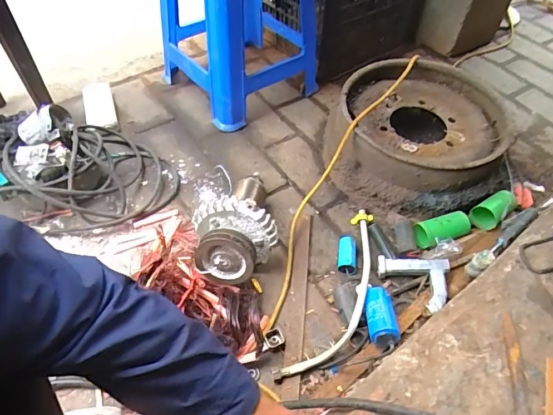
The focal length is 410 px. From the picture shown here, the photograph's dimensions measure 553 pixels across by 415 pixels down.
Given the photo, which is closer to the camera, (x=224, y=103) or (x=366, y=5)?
(x=224, y=103)

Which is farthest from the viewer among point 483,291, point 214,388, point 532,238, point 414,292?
point 414,292

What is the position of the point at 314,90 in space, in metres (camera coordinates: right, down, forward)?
(0.115, -0.360, 1.248)

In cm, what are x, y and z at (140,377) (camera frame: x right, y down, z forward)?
(-10.6, 13.3, 31.8)

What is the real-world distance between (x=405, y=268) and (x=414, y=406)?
12.75 inches

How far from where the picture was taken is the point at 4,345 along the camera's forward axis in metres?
0.234

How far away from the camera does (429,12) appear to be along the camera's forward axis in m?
1.334

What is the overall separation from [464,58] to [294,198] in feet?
2.926

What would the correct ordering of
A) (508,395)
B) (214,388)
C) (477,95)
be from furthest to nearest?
(477,95) → (508,395) → (214,388)

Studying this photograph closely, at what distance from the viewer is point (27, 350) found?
250 mm

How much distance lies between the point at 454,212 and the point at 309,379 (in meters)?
0.491

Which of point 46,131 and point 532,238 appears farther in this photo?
point 46,131

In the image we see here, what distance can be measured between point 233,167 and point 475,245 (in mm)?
600

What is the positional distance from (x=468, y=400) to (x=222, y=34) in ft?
3.022

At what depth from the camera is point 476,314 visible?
63.3 cm

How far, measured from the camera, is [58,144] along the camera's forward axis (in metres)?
0.906

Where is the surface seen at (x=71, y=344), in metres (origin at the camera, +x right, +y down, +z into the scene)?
(-0.141, 0.094, 0.279)

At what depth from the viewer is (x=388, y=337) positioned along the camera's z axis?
0.706 m

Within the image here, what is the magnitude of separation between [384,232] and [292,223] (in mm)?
218

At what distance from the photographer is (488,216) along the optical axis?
0.908m

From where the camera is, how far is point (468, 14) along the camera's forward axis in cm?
127.1

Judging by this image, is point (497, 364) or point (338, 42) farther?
point (338, 42)

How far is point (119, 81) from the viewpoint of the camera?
4.286 ft
